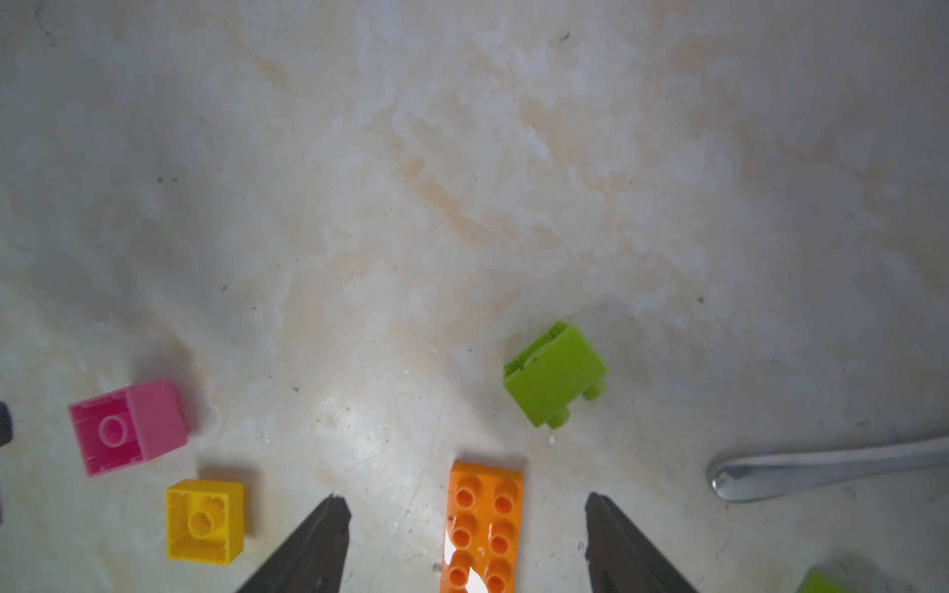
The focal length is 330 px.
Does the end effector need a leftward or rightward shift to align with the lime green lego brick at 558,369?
Right
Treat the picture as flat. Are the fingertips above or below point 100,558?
Above
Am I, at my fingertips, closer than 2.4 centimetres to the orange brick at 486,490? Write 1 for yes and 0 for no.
0
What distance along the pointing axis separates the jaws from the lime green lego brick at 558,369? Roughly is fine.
About 3 centimetres
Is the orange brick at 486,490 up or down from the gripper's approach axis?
Down
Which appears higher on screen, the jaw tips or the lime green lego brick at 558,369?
The lime green lego brick at 558,369
